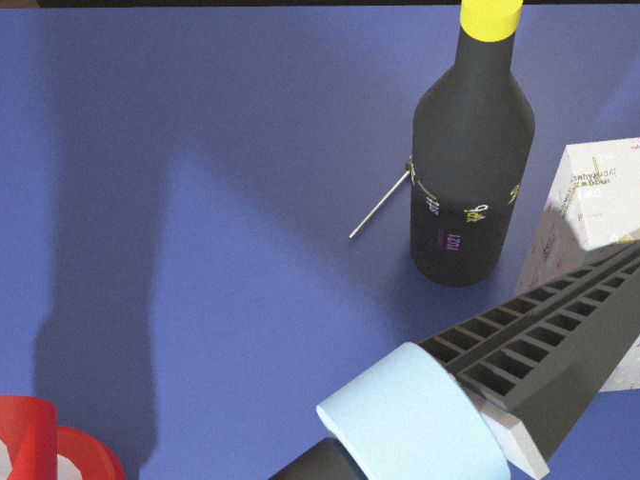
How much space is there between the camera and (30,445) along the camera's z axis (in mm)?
491

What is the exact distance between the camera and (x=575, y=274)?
340 millimetres

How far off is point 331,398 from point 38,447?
272 millimetres

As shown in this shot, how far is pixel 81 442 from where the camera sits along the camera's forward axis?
0.593m

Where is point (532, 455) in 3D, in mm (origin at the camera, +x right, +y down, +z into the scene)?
(71, 72, 265)

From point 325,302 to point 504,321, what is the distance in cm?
32.5

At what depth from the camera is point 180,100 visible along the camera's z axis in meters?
0.758

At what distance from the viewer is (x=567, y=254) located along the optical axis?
39.5 centimetres

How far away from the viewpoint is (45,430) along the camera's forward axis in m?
0.507

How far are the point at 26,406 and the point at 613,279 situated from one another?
0.361 metres

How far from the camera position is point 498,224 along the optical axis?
562mm

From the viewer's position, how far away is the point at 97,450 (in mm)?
590

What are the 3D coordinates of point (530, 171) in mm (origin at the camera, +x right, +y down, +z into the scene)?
(182, -59, 693)

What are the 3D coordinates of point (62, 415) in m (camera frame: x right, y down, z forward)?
(-0.204, 0.139, 0.639)

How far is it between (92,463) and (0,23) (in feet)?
1.555

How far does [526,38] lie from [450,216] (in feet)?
0.960

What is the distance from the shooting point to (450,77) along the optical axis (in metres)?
0.460
